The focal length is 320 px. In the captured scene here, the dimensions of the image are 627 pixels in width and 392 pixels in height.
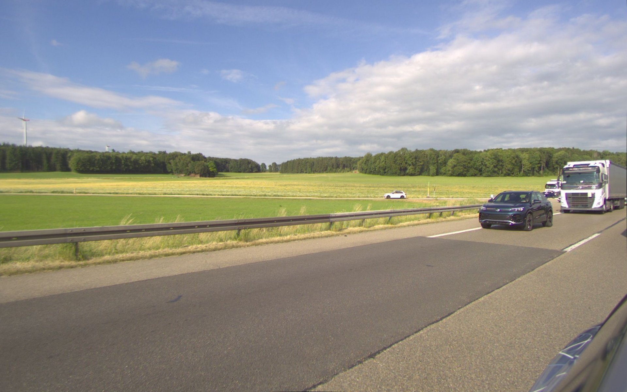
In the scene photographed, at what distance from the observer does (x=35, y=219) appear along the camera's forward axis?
104 ft

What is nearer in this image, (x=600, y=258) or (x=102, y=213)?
(x=600, y=258)

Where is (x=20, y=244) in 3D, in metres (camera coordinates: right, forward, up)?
(-5.74, 6.44, -1.00)

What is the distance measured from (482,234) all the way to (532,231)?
2.47 meters

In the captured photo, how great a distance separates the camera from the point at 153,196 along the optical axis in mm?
73683

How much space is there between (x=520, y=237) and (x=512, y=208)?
281 cm

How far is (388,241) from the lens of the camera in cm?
1013

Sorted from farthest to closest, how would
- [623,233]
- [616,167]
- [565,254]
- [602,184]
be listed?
[616,167] → [602,184] → [623,233] → [565,254]

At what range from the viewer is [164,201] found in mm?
63226

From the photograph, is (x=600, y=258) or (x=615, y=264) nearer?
(x=615, y=264)

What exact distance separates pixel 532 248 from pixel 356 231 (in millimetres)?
5674

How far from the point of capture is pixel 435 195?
63.2 meters

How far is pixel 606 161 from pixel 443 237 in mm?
21734

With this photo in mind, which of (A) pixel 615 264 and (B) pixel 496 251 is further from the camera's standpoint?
(B) pixel 496 251

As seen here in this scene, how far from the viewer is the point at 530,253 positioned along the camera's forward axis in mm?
7976

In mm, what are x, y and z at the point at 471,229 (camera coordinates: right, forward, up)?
(6820, 13600, -1490)

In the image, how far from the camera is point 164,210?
42109 mm

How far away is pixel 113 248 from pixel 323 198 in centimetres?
5848

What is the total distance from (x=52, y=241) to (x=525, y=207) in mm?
15379

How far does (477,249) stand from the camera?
8475 mm

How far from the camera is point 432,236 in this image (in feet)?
37.9

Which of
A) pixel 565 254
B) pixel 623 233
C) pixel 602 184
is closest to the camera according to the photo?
pixel 565 254

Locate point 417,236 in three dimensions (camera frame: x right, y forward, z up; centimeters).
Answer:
(378, 1129, -149)
